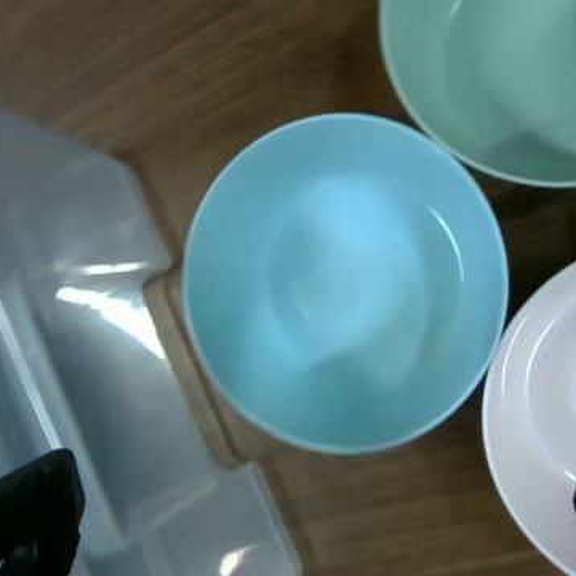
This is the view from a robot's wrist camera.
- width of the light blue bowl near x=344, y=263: 11.8 cm.
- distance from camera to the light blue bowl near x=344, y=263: 23.0 cm.
